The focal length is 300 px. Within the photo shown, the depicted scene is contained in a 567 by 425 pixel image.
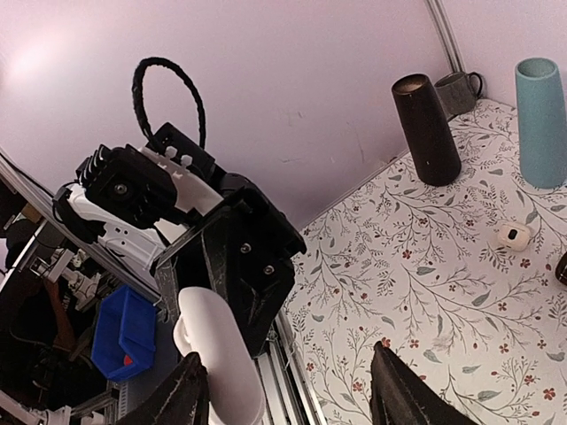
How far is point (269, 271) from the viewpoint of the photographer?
0.590 ft

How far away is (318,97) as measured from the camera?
63.2 cm

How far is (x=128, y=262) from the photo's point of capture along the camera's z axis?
27.58 inches

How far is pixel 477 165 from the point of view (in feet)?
1.719

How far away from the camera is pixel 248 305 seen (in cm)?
16.5

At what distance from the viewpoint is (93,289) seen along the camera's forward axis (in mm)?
1144

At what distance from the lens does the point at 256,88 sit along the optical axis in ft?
1.930

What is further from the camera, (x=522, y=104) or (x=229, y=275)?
(x=522, y=104)

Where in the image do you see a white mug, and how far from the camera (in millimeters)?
(219, 354), 99 millimeters

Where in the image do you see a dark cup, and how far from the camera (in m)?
(426, 129), 0.471 m

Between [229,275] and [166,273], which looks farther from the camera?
[166,273]

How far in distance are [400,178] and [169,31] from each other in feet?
1.862

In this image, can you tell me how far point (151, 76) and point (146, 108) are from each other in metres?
0.067

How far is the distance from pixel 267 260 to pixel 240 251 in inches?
0.77

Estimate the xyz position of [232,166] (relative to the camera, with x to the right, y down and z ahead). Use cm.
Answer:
(-11.6, -10.0, 66.1)

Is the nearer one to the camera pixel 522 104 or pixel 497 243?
pixel 522 104

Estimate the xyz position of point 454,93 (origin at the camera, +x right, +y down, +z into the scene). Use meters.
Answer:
(0.418, -0.291, 0.628)

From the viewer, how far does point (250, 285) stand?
17.9cm

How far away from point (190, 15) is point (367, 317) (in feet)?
2.073
